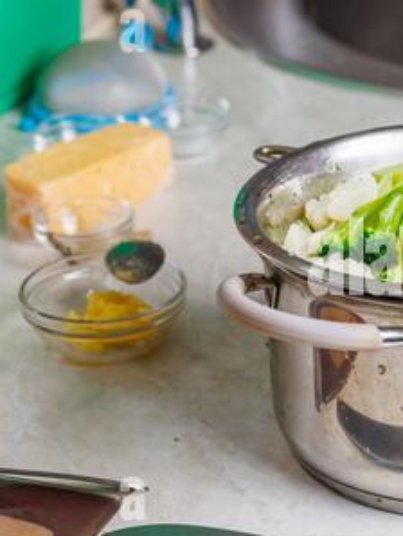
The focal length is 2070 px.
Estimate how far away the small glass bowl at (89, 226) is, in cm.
146.6
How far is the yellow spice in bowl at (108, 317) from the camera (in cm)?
133.1
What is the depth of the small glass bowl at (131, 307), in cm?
134.5
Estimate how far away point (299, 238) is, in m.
1.227
